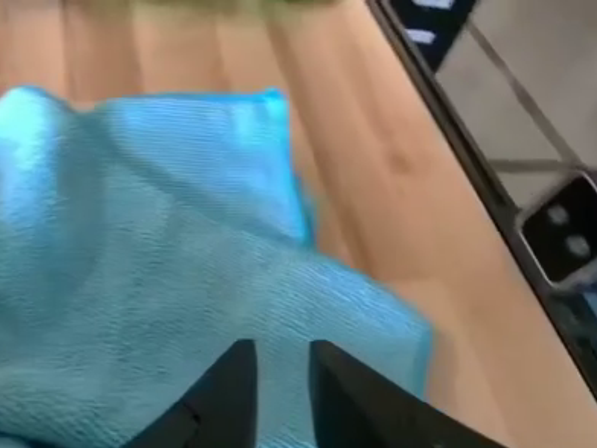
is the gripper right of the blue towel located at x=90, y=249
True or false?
true
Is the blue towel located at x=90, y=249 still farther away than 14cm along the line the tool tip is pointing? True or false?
false
